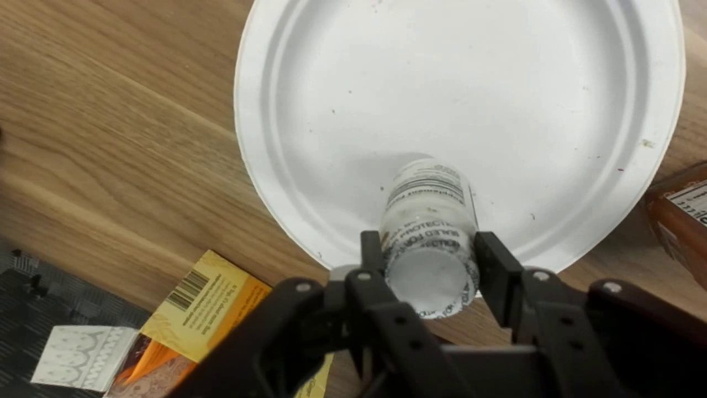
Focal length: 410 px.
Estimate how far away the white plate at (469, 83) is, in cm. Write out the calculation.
Actual size ≈ 21.6 cm
Edges: (238, 135), (670, 135)
Size in pixels = 670 - 238 = 432 px
Depth = focal length × actual size / size in pixels = 410 × 21.6 / 432 = 20.5 cm
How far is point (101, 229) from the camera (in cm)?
29.0
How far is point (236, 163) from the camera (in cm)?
25.4
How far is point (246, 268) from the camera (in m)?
0.288
